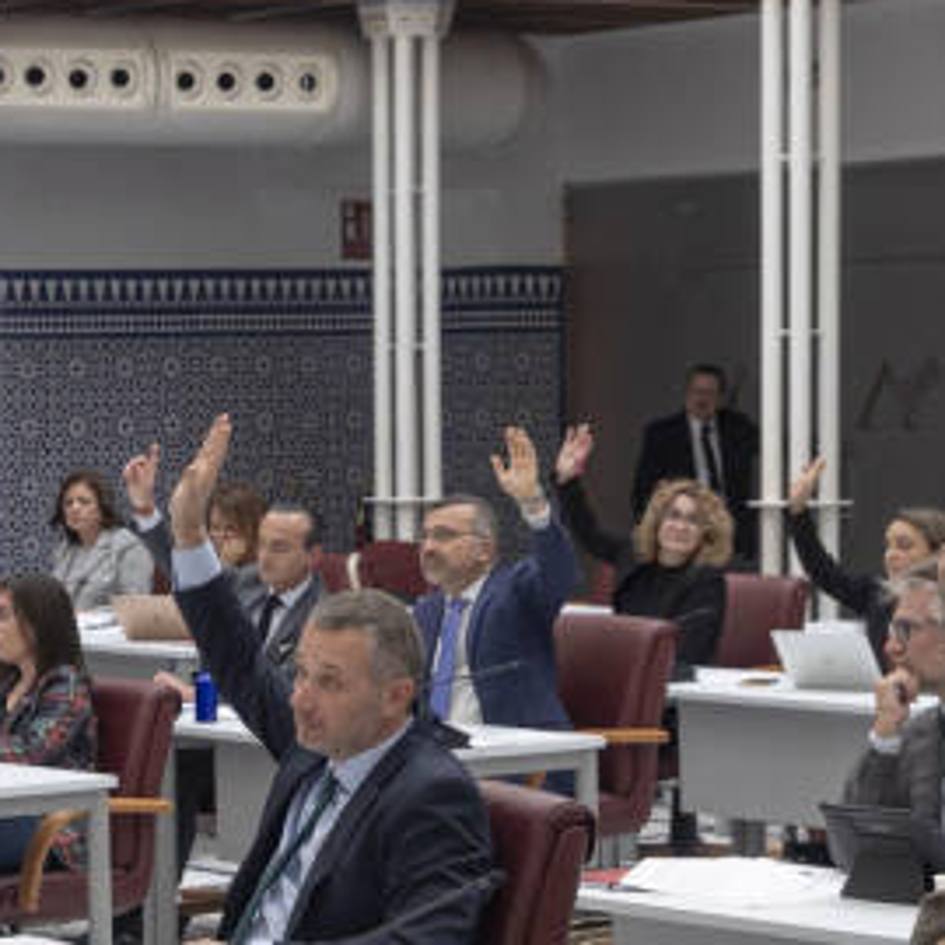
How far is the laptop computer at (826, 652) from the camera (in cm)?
1032.8
